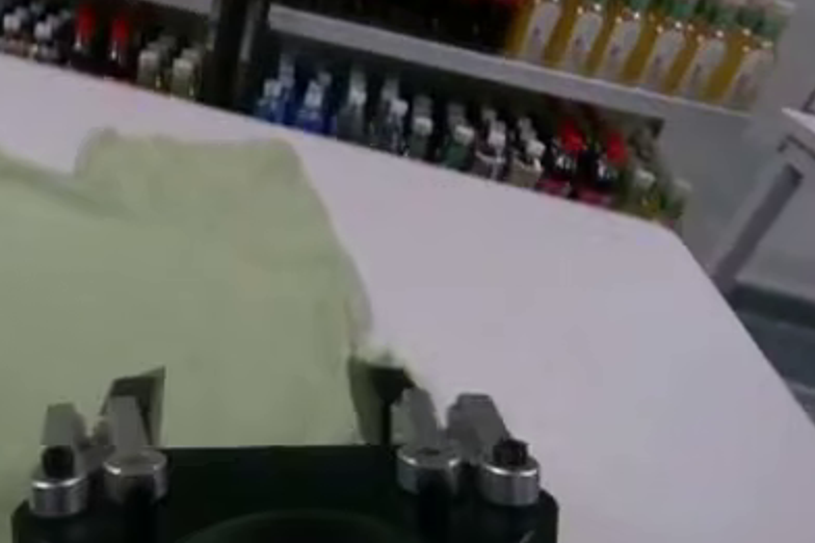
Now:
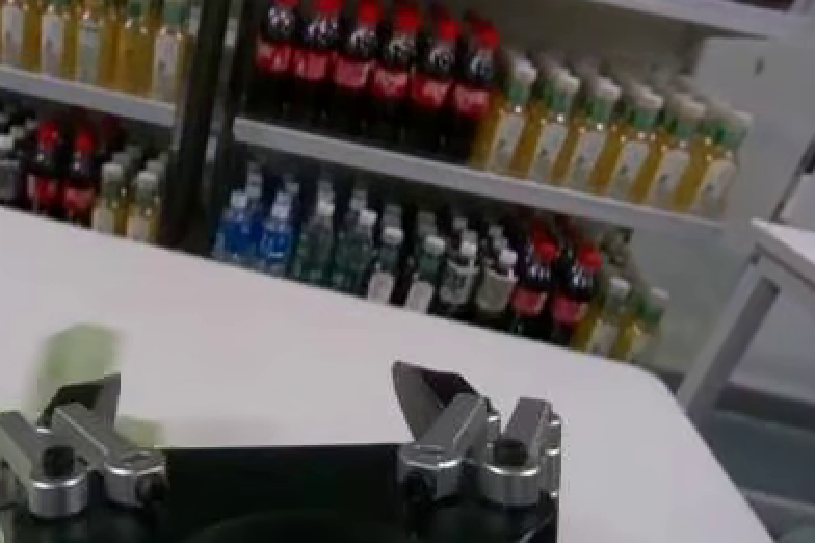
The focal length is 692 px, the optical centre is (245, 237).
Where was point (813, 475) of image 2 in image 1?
out of view
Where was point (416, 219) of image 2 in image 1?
[446, 110]
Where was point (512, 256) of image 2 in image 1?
[539, 148]
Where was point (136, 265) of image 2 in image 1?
[195, 123]
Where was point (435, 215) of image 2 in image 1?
[465, 106]
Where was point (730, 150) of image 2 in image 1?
[769, 40]
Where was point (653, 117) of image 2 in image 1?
[693, 6]
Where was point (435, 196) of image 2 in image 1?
[466, 87]
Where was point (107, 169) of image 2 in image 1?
[143, 57]
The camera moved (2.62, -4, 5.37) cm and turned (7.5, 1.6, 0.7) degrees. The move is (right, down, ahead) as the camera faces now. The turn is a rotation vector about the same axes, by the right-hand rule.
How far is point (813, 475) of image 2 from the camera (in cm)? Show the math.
Match in image 1: out of view, so can't triangulate
Estimated depth ~ 190.4 cm
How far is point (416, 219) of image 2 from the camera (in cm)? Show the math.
Match in image 1: (446, 110)
Lens distortion: small
Corrected for the turn = (446, 110) rotated by (-7.5, -1.6, -0.7) degrees = (421, 200)
Disparity in y = 200 - 219 = -19 px
Pixels from centre = 200 - 237 = -37 px
Depth = (focal length * move down - pixels from centre * move ahead) / disparity = (692 * (-4) - (-37) * 5.37) / (-19) = (-2768 - (-198.69)) / (-19) = -2569.31 / (-19) = 135.2 cm
